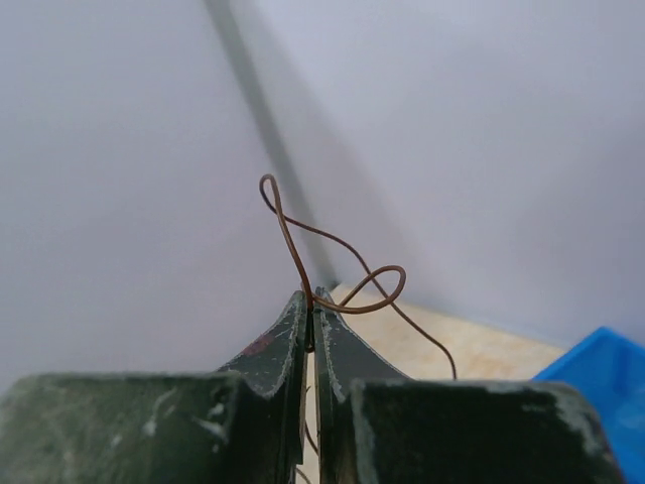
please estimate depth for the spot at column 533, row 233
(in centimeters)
about 61.3 cm
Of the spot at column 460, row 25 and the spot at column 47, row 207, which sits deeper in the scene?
the spot at column 47, row 207
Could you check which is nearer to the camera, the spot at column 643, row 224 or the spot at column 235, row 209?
the spot at column 643, row 224
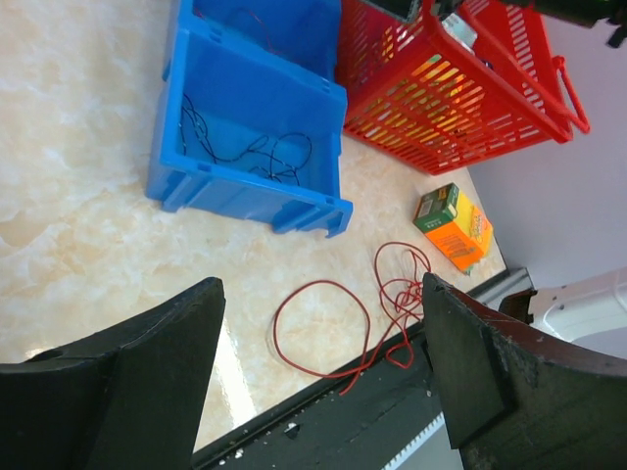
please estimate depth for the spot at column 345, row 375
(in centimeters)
about 48.5 cm
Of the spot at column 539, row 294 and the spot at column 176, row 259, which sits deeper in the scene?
the spot at column 539, row 294
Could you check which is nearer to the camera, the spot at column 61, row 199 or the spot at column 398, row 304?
the spot at column 61, row 199
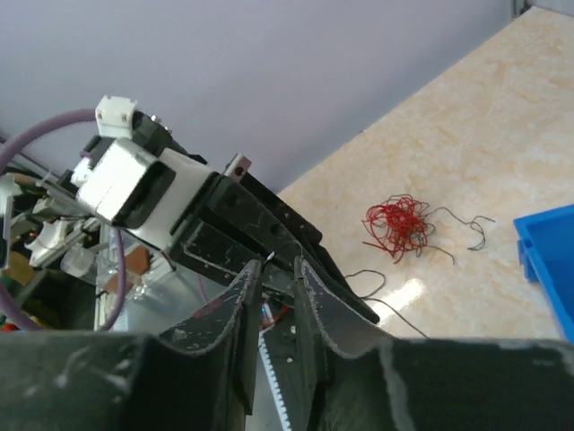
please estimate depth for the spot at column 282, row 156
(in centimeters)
about 86.1 cm
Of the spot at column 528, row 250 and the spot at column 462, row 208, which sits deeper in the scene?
the spot at column 462, row 208
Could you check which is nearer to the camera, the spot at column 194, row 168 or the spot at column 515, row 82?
the spot at column 194, row 168
